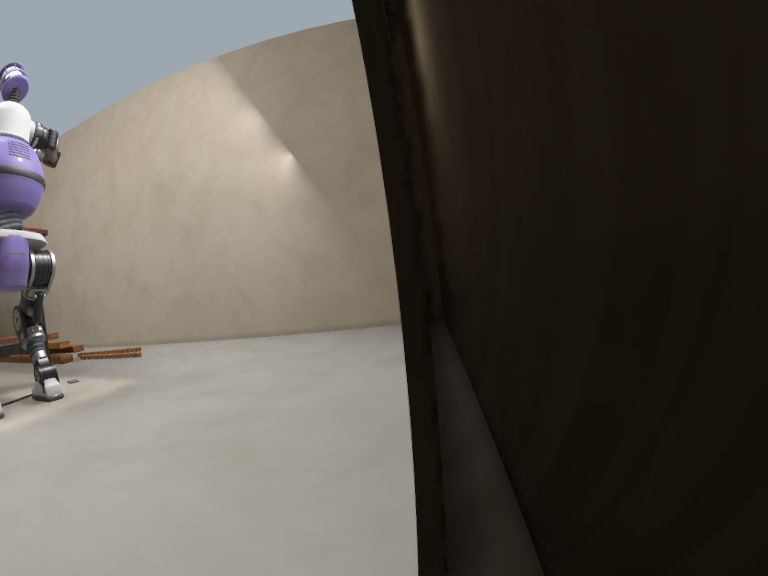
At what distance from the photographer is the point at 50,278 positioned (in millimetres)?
1036

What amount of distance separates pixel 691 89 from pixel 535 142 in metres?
0.176

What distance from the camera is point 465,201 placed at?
2.262ft

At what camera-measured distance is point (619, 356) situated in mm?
160

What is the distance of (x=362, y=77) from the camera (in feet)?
8.069

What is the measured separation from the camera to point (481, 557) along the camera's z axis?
321 mm

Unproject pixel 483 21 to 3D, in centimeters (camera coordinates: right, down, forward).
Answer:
(10.2, -27.4, 29.6)

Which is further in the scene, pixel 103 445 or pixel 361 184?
pixel 361 184

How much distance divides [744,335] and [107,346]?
13.000ft

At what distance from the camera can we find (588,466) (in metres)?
0.197

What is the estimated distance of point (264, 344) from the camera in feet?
7.295

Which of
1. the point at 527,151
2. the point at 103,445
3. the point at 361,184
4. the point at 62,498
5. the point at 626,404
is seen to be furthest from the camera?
the point at 361,184

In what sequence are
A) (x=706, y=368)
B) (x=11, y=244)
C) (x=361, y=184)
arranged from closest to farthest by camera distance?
1. (x=706, y=368)
2. (x=11, y=244)
3. (x=361, y=184)

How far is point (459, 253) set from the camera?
937 millimetres

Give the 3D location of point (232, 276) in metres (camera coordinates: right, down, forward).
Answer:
(-1.155, -0.088, 2.624)

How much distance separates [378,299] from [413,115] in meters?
1.348

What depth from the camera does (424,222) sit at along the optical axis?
2453 millimetres

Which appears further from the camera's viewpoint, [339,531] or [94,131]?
[94,131]

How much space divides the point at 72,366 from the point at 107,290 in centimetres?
124.8

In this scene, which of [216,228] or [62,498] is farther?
[216,228]

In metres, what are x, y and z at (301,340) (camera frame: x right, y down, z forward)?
(-0.519, 0.331, 2.246)

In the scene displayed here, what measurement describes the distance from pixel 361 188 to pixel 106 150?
274.4cm

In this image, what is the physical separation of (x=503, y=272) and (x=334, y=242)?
217.0cm
